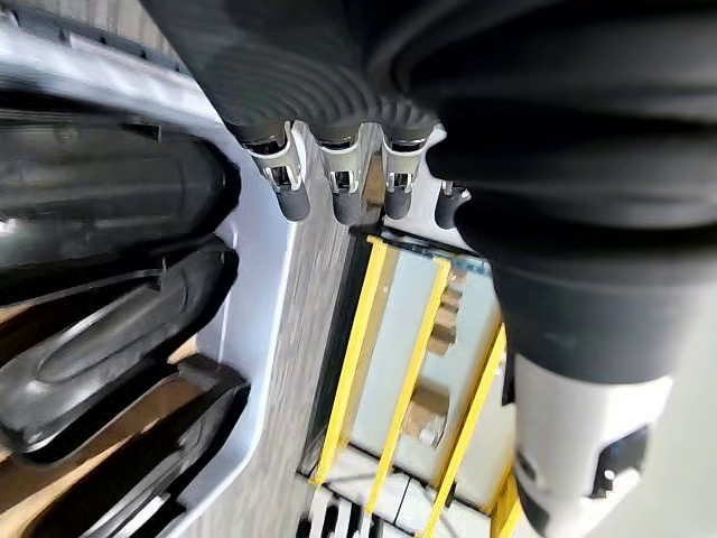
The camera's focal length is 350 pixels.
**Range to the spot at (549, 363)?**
Roughly 6.1 centimetres.

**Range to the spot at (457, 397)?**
Roughly 138.3 centimetres.

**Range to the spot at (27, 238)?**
Roughly 26.7 centimetres.

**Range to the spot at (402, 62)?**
Roughly 5.9 centimetres.

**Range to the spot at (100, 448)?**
Roughly 34.5 centimetres.

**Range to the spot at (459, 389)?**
Roughly 137.7 centimetres.

